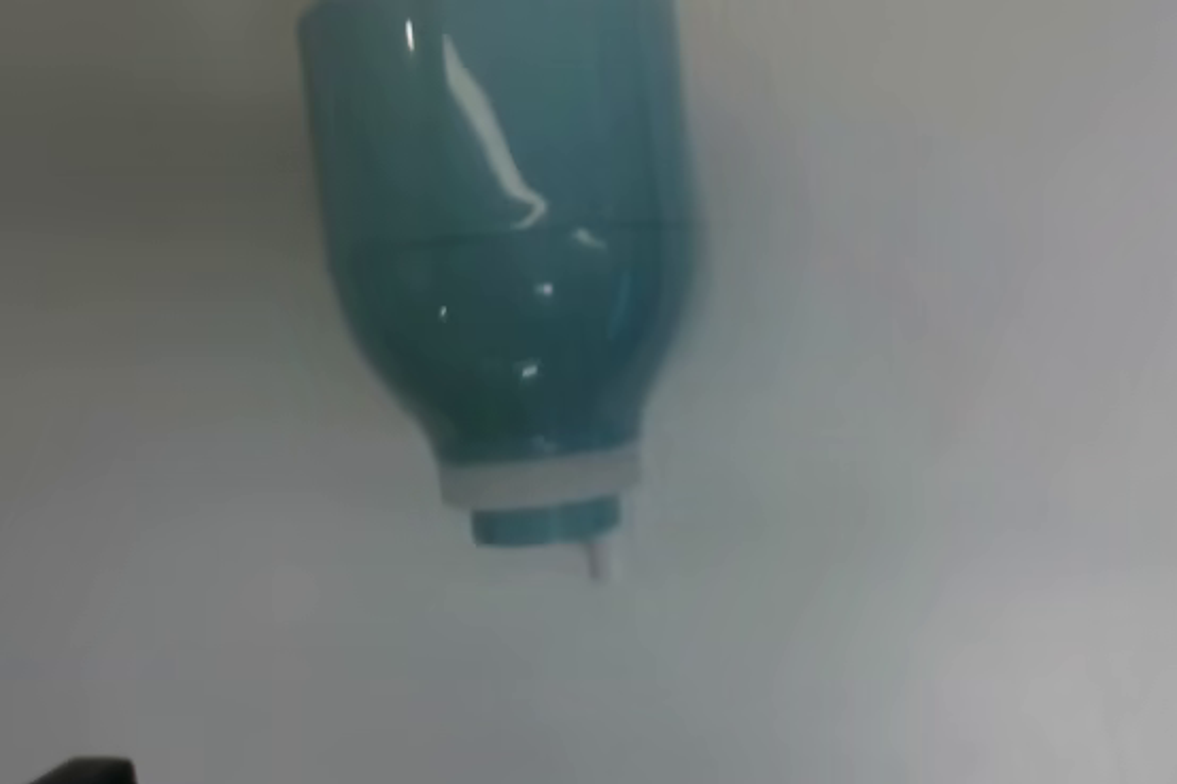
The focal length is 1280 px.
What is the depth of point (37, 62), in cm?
26.1
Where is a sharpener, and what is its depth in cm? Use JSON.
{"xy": [513, 236], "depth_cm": 18.9}
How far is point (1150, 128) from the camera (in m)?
0.268
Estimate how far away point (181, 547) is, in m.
0.274
